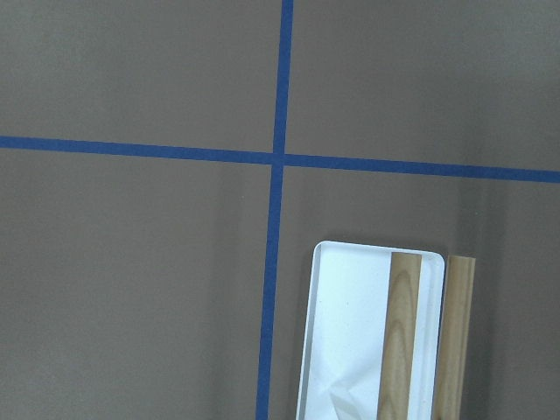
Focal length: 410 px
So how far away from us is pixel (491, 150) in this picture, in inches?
That's 13.5 inches.
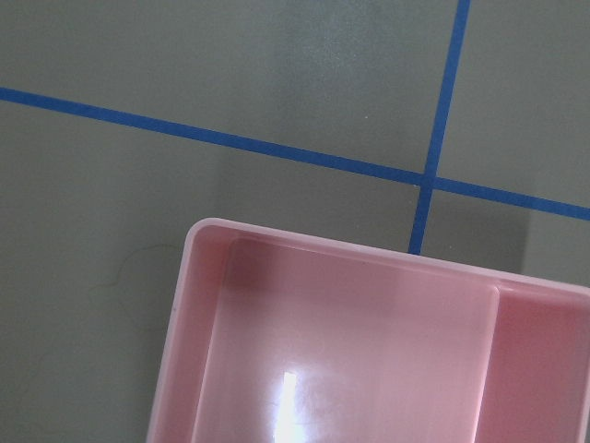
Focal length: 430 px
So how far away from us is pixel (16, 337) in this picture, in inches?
That's 13.3 inches.
